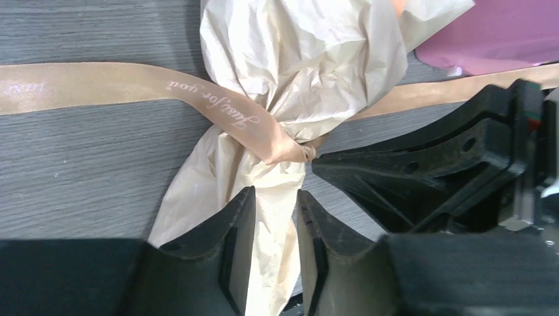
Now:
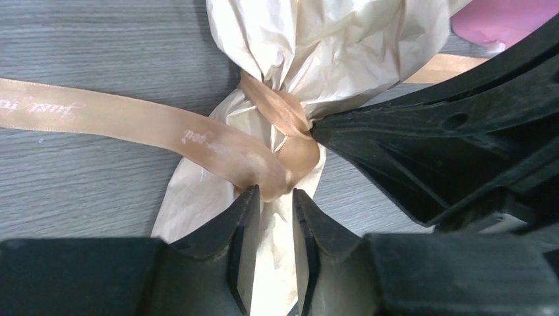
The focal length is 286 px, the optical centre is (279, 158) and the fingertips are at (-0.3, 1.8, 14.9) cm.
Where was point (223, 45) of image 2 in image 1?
[215, 77]
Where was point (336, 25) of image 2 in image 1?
[311, 61]
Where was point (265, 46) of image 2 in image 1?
[252, 78]
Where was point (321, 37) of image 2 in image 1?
[299, 68]
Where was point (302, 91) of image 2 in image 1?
[283, 114]
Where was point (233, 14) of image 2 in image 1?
[223, 52]
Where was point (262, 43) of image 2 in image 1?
[249, 75]
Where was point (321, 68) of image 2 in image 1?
[300, 94]
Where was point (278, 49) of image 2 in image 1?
[263, 81]
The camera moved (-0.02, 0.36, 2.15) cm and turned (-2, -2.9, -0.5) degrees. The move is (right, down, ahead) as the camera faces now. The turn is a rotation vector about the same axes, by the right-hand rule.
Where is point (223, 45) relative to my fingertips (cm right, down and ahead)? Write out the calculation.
Match in image 1: (215, 77)
Lens distortion: small, but the parallax is too slight for a reliable depth
Depth: about 14.8 cm
Right of the camera = (x - centre x) * depth / focal length = (223 - 279) * 14.8 / 286 = -2.9 cm
Down from the camera = (y - centre y) * depth / focal length = (45 - 158) * 14.8 / 286 = -5.8 cm
Offset = (right, down, depth) - fingertips = (-2.9, -5.8, 14.8) - (-0.3, 1.8, 14.9) = (-2.6, -7.6, -0.1) cm
Between the fingers? no
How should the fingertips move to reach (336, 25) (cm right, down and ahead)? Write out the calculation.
Match in image 1: (311, 61)
Lens distortion: small
With the camera's turn undone = (311, 61) rotated by (2, 2.9, 0.5) degrees = (327, 49)
Shift in y = 49 - 25 = 24 px
Pixels from centre = 49 - 158 = -109 px
Depth = (focal length * move down - pixels from centre * move ahead) / shift = (286 * 0.36 - (-109) * 2.15) / 24 = (102.96 - (-234.35)) / 24 = 337.31 / 24 = 14.1 cm
Right of the camera = (x - centre x) * depth / focal length = (336 - 279) * 14.1 / 286 = 2.8 cm
Down from the camera = (y - centre y) * depth / focal length = (25 - 158) * 14.1 / 286 = -6.6 cm
Offset = (right, down, depth) - fingertips = (2.8, -6.6, 14.1) - (-0.3, 1.8, 14.9) = (3.1, -8.4, -0.8) cm
Between the fingers? no
